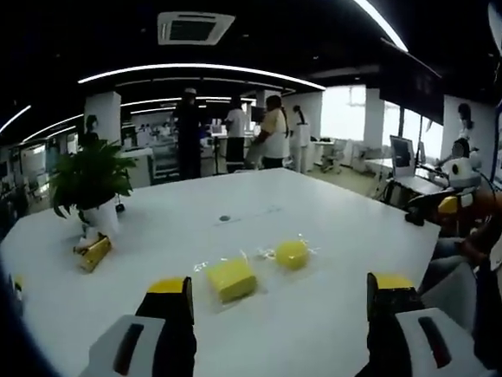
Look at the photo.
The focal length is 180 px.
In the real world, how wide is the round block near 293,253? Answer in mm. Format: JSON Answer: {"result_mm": 83}
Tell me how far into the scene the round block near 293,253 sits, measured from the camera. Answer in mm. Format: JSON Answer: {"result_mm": 414}
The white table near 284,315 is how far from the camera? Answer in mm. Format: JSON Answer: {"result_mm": 285}
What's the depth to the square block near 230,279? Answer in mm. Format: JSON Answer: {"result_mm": 317}
